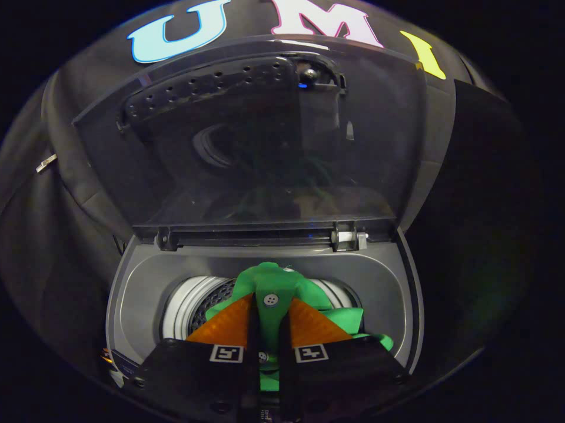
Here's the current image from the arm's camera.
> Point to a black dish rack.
I can't see the black dish rack here.
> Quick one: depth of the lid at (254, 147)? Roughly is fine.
about 6 inches
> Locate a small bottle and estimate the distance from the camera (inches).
I don't see a small bottle.
